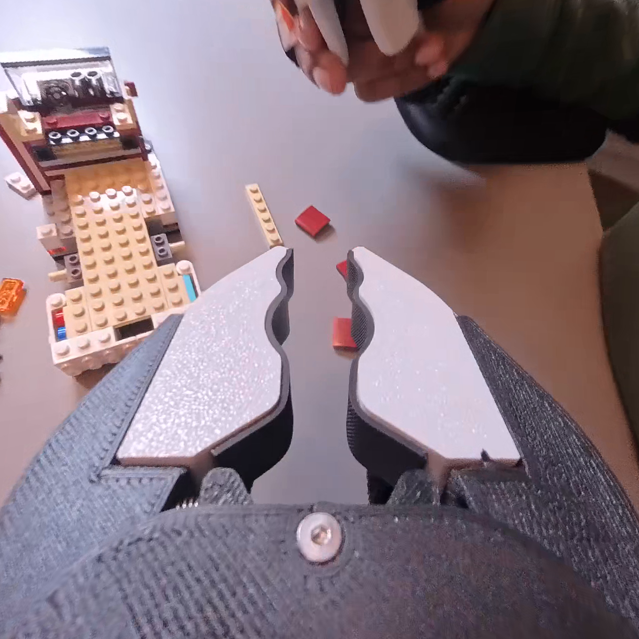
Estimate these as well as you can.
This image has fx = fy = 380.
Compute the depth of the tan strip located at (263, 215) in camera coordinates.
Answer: 22.5 centimetres
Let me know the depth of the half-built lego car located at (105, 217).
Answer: 19.1 centimetres
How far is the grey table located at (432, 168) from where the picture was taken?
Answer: 27.4 centimetres
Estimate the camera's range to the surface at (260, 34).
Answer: 30.9 centimetres
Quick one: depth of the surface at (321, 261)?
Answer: 22.5 centimetres
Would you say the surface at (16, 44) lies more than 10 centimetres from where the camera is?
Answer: yes
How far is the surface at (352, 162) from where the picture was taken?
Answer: 26.3 centimetres
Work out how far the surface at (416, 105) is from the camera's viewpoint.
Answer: 27.7 centimetres
